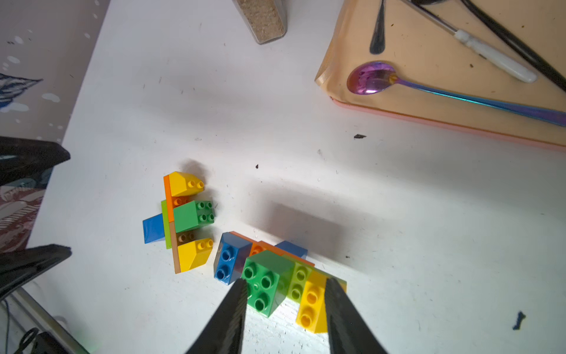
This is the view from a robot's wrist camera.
How far is point (382,138) from point (462,308) in centimeters? Number only. -> 17.6
Tell me the depth offset from point (462,308) to point (156,115). Report lengths in centimeters. Number only. -> 16.3
In this photo, does point (366,109) lie less than 40 centimetres from the point the shot was taken from? -> Yes
How far apart are point (168,276) and point (366,109) in real space, point to point in centimeters? Number only. -> 35.5
What's the z-distance of point (382,138) from the camera in centimeters? Number only. -> 23.4
